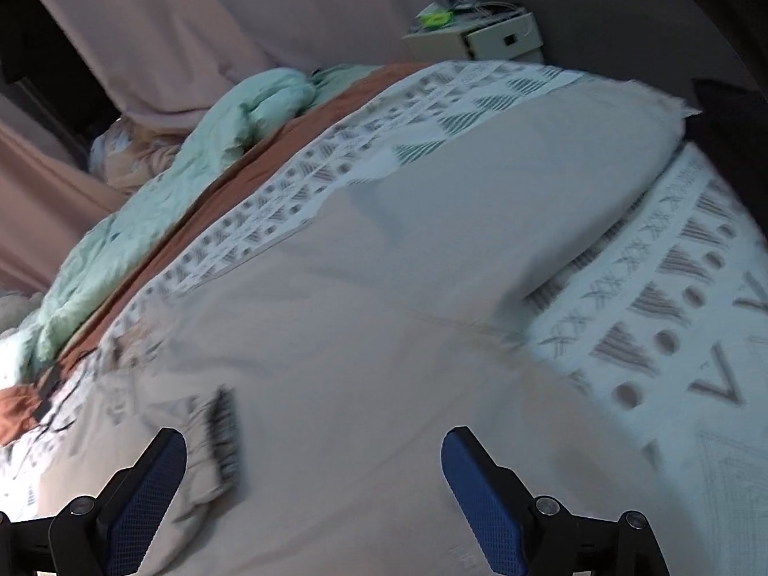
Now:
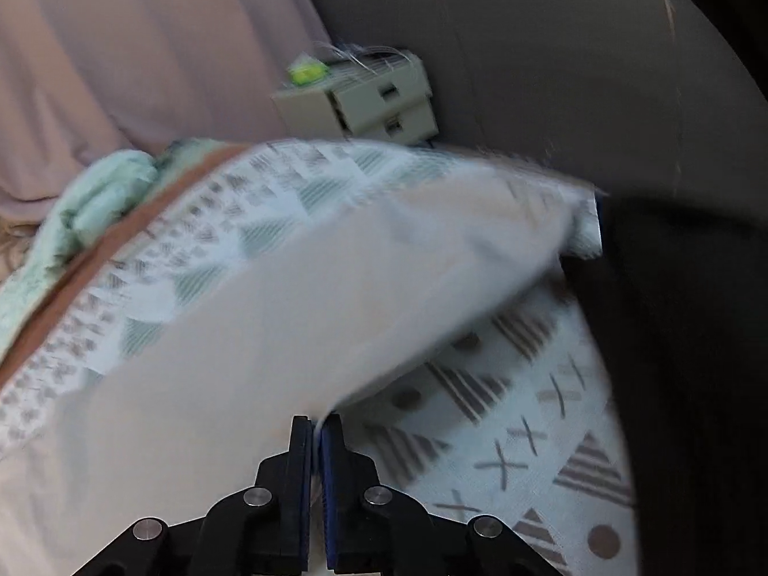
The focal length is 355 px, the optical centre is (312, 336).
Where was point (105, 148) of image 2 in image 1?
[252, 68]
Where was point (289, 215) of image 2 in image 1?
[508, 93]
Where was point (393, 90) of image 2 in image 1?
[512, 37]
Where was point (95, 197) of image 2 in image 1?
[270, 96]
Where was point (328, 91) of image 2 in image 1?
[461, 34]
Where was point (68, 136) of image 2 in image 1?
[213, 57]
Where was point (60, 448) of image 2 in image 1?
[346, 224]
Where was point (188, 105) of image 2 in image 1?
[326, 38]
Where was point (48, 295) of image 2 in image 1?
[231, 170]
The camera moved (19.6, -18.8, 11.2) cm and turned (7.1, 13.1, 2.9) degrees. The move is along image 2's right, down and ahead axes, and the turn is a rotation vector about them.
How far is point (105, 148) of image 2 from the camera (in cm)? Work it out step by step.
Match in image 1: (252, 68)
Lens distortion: too large to triangulate
Estimated depth ≈ 91.0 cm
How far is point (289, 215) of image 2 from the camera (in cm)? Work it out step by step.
Match in image 1: (508, 93)
Lens distortion: too large to triangulate
Estimated depth ≈ 34.6 cm
